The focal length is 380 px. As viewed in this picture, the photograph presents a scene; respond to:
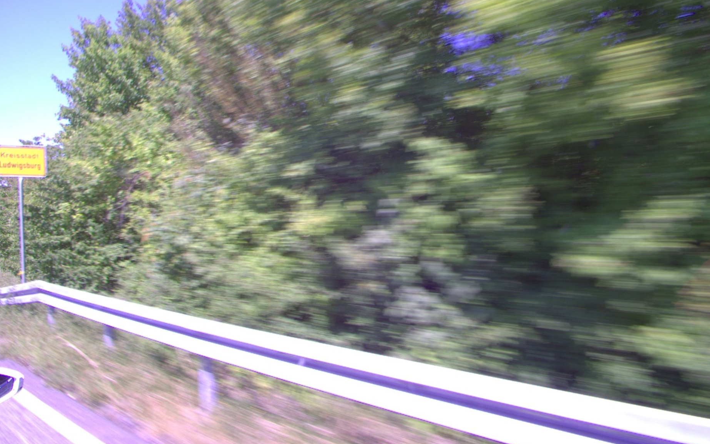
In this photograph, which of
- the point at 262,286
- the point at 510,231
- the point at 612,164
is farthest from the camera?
the point at 262,286

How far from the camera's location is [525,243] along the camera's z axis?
8.34ft

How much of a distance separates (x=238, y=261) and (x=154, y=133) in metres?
6.54

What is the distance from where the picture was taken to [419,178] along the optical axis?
319 centimetres

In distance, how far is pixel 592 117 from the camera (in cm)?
206

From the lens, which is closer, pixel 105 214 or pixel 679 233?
pixel 679 233

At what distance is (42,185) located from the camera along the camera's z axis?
9690mm

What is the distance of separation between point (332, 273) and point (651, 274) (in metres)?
2.41

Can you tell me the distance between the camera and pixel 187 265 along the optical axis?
5.27m

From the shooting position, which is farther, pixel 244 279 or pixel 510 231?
pixel 244 279

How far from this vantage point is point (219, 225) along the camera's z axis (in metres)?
4.99

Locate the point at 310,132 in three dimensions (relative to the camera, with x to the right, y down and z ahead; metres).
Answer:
(-0.59, -1.14, 5.03)

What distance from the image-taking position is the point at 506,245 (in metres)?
2.64

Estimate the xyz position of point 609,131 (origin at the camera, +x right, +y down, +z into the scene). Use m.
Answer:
(1.34, -0.46, 1.98)

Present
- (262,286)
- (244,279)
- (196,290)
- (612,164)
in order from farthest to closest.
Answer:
(196,290) > (244,279) > (262,286) > (612,164)

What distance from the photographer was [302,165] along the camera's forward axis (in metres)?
4.53

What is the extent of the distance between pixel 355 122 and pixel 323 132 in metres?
1.52

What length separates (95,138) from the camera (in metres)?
7.74

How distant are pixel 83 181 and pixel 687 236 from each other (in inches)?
426

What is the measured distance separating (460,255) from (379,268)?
636 millimetres

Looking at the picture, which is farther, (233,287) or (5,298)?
(5,298)

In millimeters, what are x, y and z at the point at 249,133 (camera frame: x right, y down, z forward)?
(-1679, -1348, 6015)

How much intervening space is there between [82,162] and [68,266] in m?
2.24
